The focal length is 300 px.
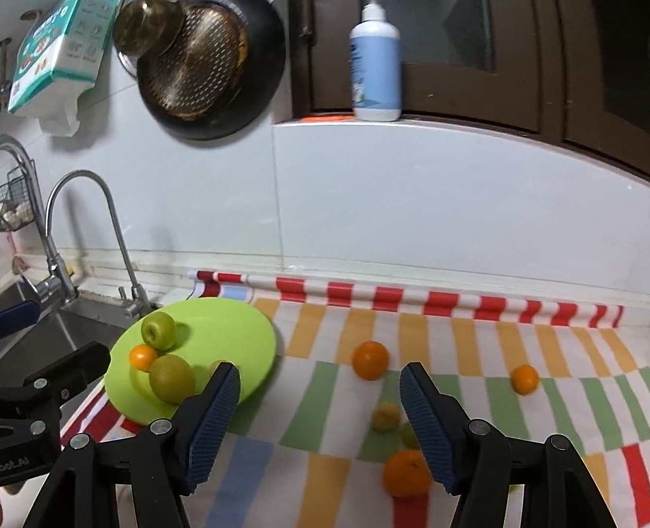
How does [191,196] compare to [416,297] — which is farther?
[191,196]

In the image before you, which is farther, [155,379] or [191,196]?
[191,196]

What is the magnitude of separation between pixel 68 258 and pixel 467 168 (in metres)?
0.845

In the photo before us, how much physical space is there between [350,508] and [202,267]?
40.1 centimetres

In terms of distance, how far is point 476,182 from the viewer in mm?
331

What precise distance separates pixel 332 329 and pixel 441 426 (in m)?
0.313

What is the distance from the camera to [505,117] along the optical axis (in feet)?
1.111

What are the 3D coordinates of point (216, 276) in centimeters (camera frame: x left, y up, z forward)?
(16.6, -1.8, 44.0)

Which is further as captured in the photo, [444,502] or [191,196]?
[191,196]

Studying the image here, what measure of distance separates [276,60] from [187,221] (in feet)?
0.916

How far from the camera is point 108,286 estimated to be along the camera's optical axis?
1.653ft

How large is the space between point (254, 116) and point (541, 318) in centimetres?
48.8

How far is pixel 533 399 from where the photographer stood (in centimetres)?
25.2

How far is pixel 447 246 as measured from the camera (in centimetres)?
37.8

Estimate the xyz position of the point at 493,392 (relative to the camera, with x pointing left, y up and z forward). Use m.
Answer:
(-0.187, -0.137, 0.271)

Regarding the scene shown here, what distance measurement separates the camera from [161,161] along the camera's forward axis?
40.3 centimetres

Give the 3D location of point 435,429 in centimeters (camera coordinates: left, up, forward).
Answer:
(-3.3, -4.8, 7.5)

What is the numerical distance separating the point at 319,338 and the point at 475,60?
0.446m

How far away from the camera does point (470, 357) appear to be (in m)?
0.323

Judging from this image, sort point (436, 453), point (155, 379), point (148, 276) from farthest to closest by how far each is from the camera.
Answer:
point (148, 276) > point (155, 379) > point (436, 453)

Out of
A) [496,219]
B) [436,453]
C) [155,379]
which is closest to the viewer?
[436,453]

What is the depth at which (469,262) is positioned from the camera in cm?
38.0

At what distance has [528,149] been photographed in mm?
293
